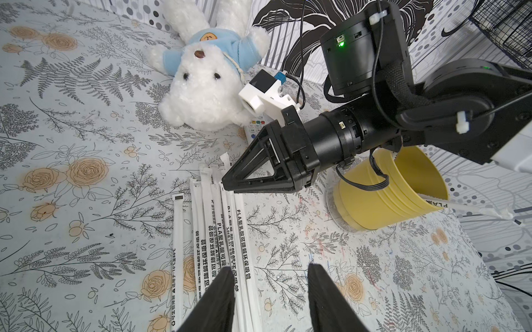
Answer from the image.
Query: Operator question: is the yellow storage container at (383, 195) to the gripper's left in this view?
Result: no
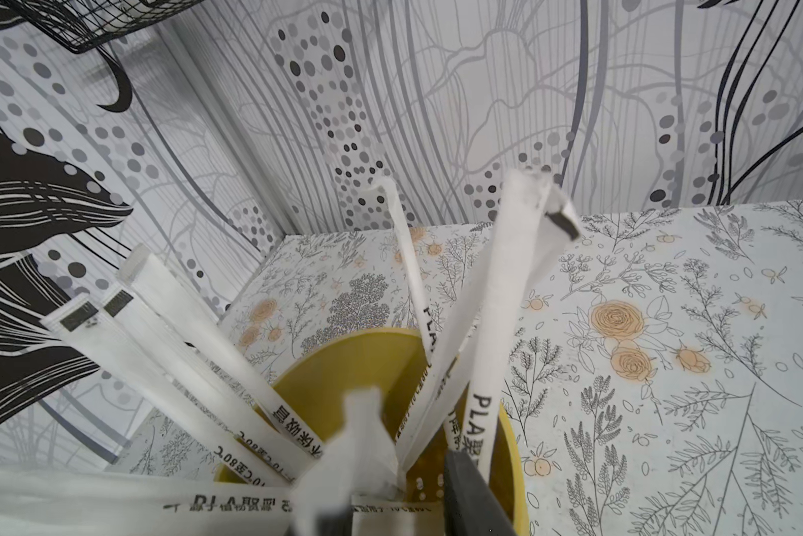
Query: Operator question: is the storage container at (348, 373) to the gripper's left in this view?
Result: yes
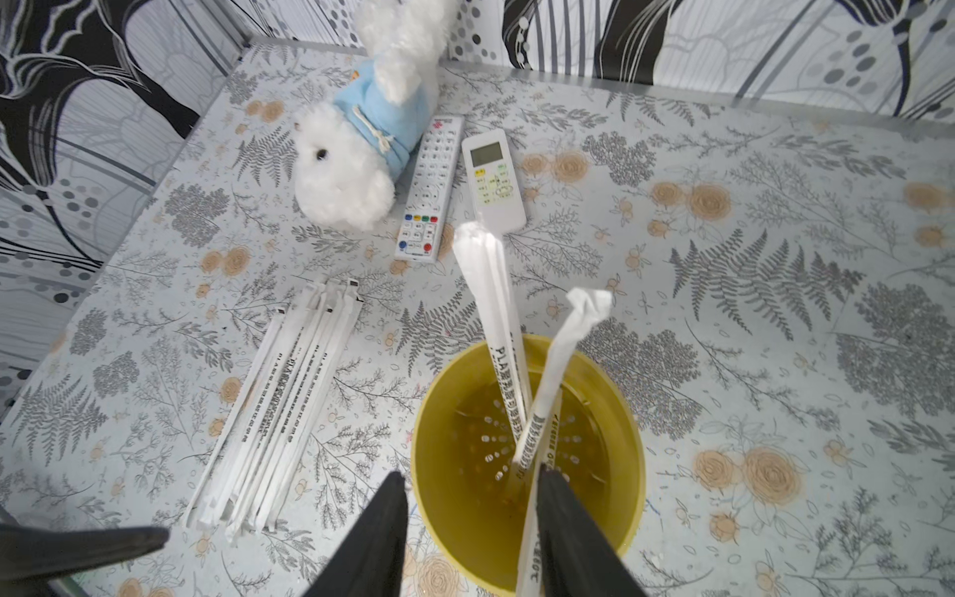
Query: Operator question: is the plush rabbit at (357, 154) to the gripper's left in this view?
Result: yes
